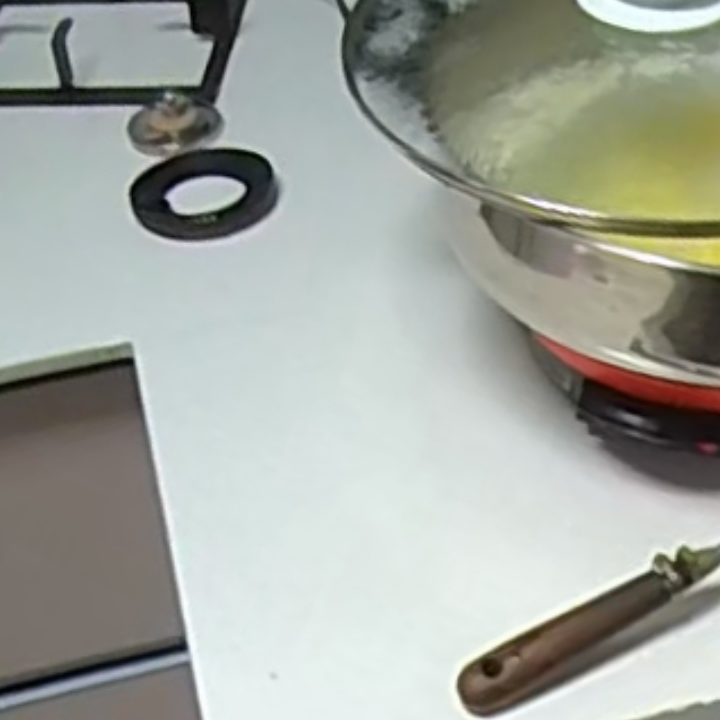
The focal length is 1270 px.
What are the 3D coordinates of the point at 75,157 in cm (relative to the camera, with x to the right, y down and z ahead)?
(-23.0, -16.4, 101.7)

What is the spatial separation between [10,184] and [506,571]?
0.526m

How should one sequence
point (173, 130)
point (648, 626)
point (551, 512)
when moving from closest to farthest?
point (648, 626)
point (551, 512)
point (173, 130)

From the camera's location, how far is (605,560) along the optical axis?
73.5 cm

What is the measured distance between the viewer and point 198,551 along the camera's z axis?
0.732 meters

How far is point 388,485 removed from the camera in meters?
0.762

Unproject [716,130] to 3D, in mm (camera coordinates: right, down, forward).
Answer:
(201, -130, 716)

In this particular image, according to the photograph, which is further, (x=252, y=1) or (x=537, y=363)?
(x=252, y=1)

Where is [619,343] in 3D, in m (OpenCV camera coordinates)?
(0.141, -0.009, 0.698)

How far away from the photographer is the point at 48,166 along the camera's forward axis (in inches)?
39.88

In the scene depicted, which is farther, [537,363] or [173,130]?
[173,130]

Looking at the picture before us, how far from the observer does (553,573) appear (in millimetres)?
725

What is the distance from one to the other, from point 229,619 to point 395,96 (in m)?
0.299

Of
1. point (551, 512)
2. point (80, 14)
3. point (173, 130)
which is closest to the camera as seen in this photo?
point (551, 512)

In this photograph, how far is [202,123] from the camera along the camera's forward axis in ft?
3.470

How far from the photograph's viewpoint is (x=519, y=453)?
778mm

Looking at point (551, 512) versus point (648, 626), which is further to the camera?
point (551, 512)

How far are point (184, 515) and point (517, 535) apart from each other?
0.638 ft

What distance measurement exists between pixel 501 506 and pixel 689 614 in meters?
0.126

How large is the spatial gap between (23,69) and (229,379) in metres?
0.513

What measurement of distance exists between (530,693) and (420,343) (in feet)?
0.874

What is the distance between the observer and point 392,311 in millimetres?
864

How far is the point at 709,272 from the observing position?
682mm
